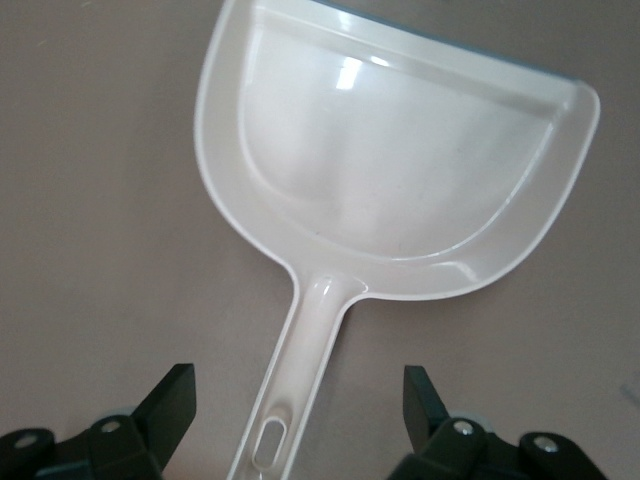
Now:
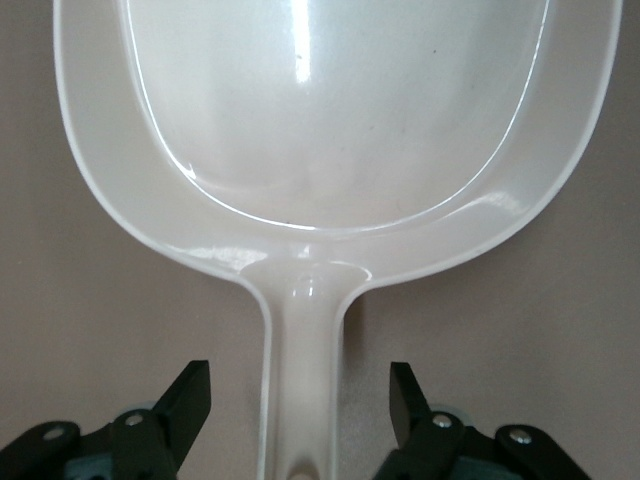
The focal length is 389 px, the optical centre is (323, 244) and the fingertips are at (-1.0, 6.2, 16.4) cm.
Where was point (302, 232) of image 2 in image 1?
[326, 243]
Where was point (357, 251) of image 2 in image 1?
[363, 269]
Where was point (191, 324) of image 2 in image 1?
[218, 284]
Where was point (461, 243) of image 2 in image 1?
[434, 287]
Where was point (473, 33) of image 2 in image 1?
[488, 146]
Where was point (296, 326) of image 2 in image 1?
[309, 308]
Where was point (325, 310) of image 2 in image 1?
[332, 303]
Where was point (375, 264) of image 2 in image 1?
[374, 282]
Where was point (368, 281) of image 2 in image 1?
[366, 292]
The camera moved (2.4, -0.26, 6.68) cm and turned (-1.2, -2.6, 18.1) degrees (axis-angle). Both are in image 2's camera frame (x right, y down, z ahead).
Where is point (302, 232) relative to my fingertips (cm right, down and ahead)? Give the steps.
In image 1: (326, 243)
Lens distortion: small
Without the rotation = (326, 243) rotated by (1.2, 2.6, -18.1) degrees = (342, 231)
Disparity in x = 342 − 302 = 40 px
Pixels from centre = 342 − 323 = 19 px
Depth = (focal length × move right − pixels from centre × move ahead) / disparity = (389 × 2.4 − 19 × 6.68) / 40 = (933.6 − 126.92) / 40 = 806.68 / 40 = 20.2 cm
Right of the camera = (x − centre x) × depth / focal length = (302 − 323) × 20.2 / 389 = -1.1 cm
Down from the camera = (y − centre y) × depth / focal length = (232 − 244) × 20.2 / 389 = -0.6 cm
Offset = (right, down, depth) − fingertips = (-1.1, -0.6, 20.2) − (-1.0, 6.2, 16.4) = (-0.1, -6.8, 3.8) cm
Would closing now pinch that exact spot? no
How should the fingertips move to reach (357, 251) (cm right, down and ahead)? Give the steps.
In image 1: (363, 269)
Lens distortion: small
Without the rotation = (363, 269) rotated by (1.2, 2.6, -18.1) degrees = (385, 245)
Disparity in x = 385 − 357 = 28 px
Pixels from centre = 385 − 323 = 62 px
Depth = (focal length × move right − pixels from centre × move ahead) / disparity = (389 × 2.4 − 62 × 6.68) / 28 = (933.6 − 414.16) / 28 = 519.44 / 28 = 18.6 cm
Right of the camera = (x − centre x) × depth / focal length = (357 − 323) × 18.6 / 389 = 1.6 cm
Down from the camera = (y − centre y) × depth / focal length = (251 − 244) × 18.6 / 389 = 0.3 cm
Offset = (right, down, depth) − fingertips = (1.6, 0.3, 18.6) − (-1.0, 6.2, 16.4) = (2.6, -5.9, 2.2) cm
Would closing now pinch that exact spot? no
